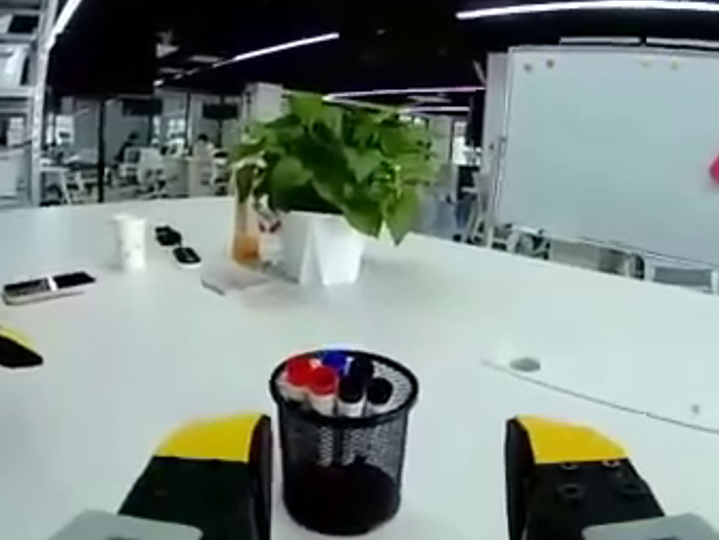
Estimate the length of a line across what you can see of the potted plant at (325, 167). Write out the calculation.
Physical size ≈ 25.9 cm
Edge pixels: (283, 115), (380, 234)
Size in the image = √((380 - 283)² + (234 - 115)²) = 154 px
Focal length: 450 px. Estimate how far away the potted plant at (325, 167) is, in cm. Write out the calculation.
Distance from the camera = focal length × physical size / size in the image = 450 × 25.9 / 154 = 75.7 cm
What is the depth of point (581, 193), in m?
1.230
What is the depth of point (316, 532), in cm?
23.6
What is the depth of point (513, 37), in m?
4.590
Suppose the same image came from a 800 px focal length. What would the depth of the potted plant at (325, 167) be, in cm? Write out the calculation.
Distance from the camera = focal length × physical size / size in the image = 800 × 25.9 / 154 = 134.5 cm
